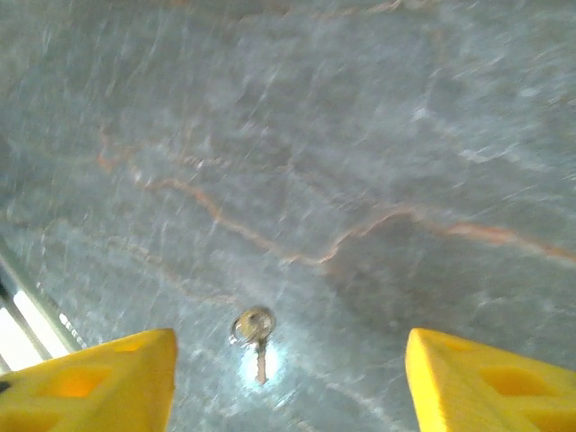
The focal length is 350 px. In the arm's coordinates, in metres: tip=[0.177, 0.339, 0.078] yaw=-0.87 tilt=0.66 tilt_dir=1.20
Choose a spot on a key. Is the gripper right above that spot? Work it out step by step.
Key: at (256, 331)
Going straight down, the gripper lands at: (343, 310)
Offset right in the picture ≈ -0.042 m
Offset up in the picture ≈ -0.012 m
Picture right, in the arm's axes = (cos(yaw), sin(yaw)) = (cos(-0.87), sin(-0.87)) = (0.645, -0.764)
Picture up, in the arm's axes = (-sin(yaw), cos(yaw)) = (0.764, 0.645)
Move = offset right × picture right + offset up × picture up = -0.042 × (0.645, -0.764) + (-0.012) × (0.764, 0.645) = (-0.036, 0.024) m
New position = tip + move = (0.177, 0.339) + (-0.036, 0.024) = (0.141, 0.363) m
Length of the move = √((-0.036)² + 0.024²) = 0.043 m
Lined up (within 0.02 m)? 0.043 ≥ 0.02, so no
